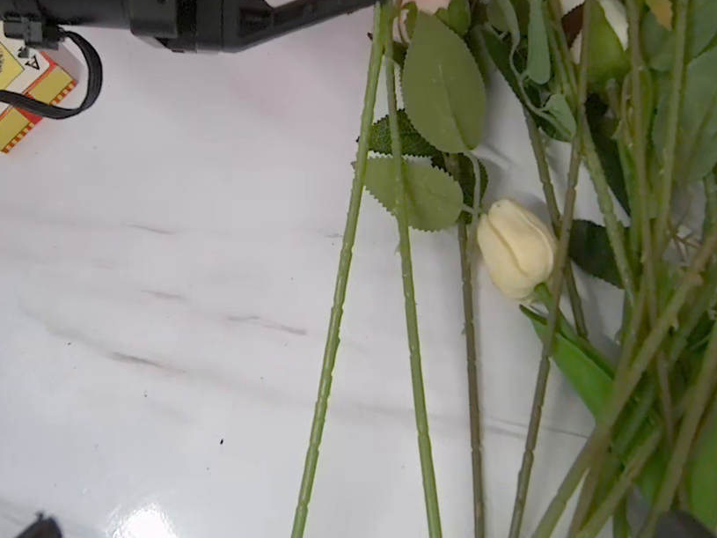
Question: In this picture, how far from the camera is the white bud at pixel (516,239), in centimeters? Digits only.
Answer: 26.2

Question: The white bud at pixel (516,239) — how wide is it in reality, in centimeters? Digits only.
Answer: 3.8

